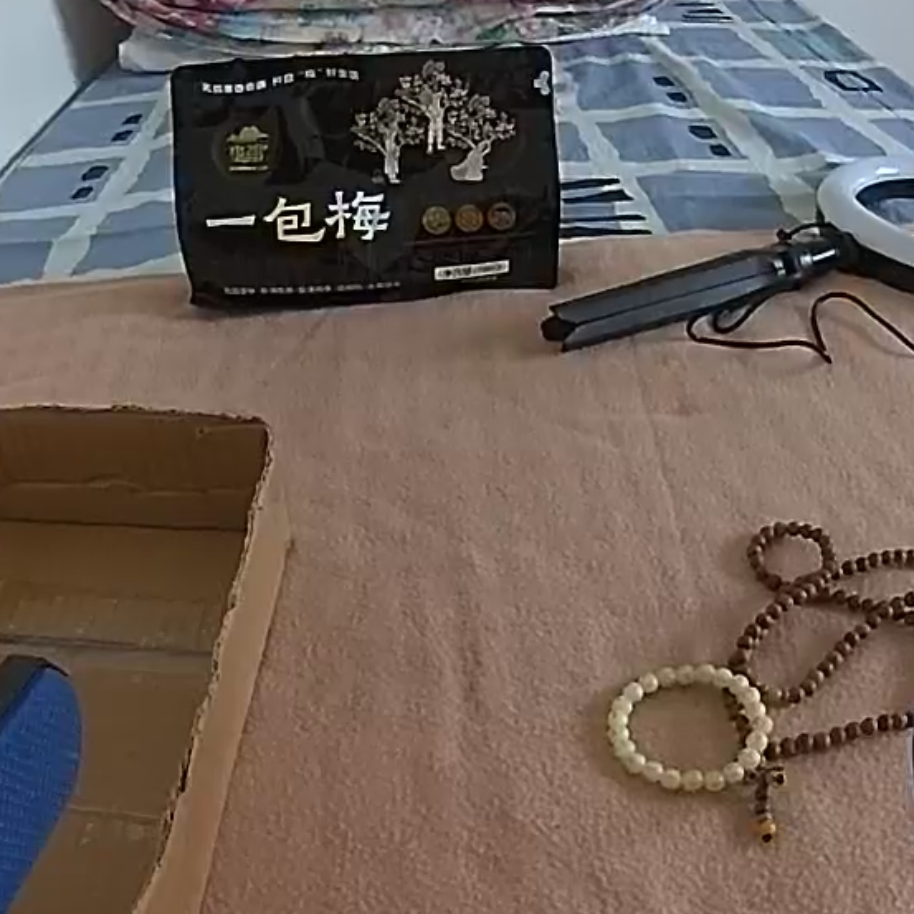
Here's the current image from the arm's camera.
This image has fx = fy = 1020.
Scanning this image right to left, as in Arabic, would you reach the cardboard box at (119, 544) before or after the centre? after
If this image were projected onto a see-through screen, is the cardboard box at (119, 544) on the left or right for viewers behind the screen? right
